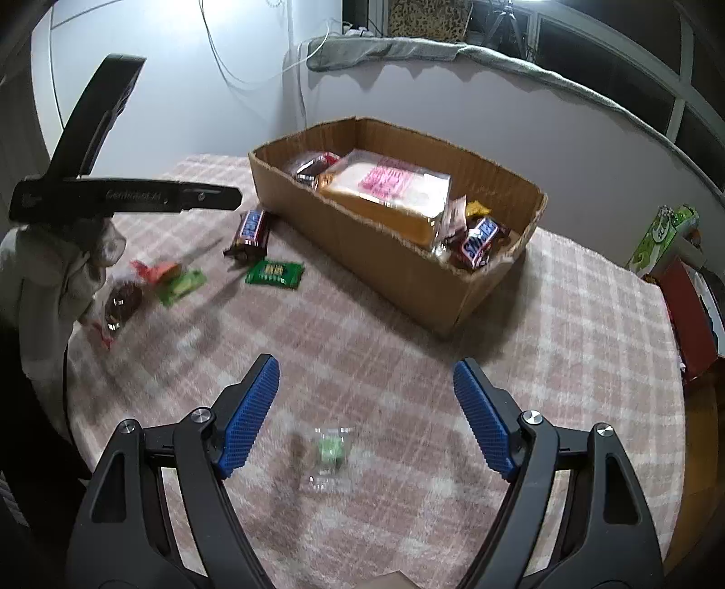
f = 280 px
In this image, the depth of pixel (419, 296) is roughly 17 cm.
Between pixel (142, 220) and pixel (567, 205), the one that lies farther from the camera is pixel (567, 205).
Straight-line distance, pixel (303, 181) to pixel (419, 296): 18 cm.
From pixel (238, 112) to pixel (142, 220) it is 40 cm.
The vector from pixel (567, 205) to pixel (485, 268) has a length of 68 cm.
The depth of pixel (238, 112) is 52 cm.
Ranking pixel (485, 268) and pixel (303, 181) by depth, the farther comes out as pixel (303, 181).
